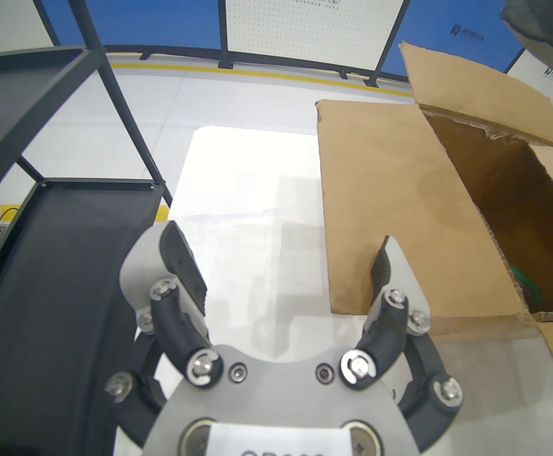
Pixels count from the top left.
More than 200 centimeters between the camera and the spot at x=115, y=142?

no

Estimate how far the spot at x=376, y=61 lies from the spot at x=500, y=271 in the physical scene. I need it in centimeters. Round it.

about 261 centimeters

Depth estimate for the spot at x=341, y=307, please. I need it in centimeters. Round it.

about 12 centimeters

